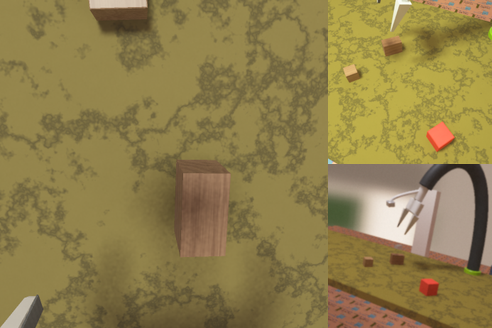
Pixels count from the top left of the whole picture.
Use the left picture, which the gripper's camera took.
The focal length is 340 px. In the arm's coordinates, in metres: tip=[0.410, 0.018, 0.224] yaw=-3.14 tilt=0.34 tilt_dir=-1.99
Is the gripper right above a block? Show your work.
Block: pixel (201, 207)
Where the gripper would land: (163, 179)
Gap right in the picture ≈ 0.025 m
Gap up in the picture ≈ -0.009 m
Picture right, in the arm's axes = (cos(yaw), sin(yaw)) = (cos(-3.14), sin(-3.14)) = (-1.000, -0.002)
Picture up, in the arm's axes = (-sin(yaw), cos(yaw)) = (0.002, -1.000)
Move = gap right × picture right + gap up × picture up = 0.025 × (-1.000, -0.002) + (-0.009) × (0.002, -1.000) = (-0.025, 0.009) m
New position = tip + move = (0.410, 0.018) + (-0.025, 0.009) = (0.385, 0.027) m
Length of the move = √((-0.025)² + 0.009²) = 0.027 m
Lined up (within 0.02 m)? 0.027 ≥ 0.02, so no
